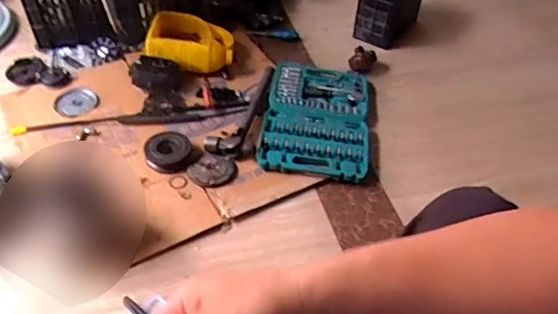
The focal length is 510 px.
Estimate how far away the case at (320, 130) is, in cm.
127.2
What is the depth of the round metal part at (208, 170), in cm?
113.1
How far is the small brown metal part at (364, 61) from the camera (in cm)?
143.4
